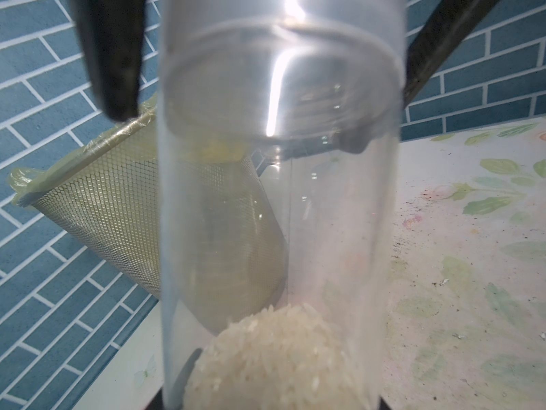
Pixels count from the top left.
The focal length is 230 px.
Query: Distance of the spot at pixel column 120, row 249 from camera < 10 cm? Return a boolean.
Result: False
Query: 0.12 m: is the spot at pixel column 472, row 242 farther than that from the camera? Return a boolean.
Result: True
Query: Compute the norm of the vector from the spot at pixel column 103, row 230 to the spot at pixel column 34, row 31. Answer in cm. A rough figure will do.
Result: 40 cm
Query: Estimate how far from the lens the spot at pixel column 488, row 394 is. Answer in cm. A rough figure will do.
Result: 18 cm
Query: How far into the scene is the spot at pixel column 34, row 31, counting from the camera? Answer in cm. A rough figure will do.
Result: 38 cm
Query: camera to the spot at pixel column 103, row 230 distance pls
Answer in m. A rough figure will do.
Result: 0.23 m
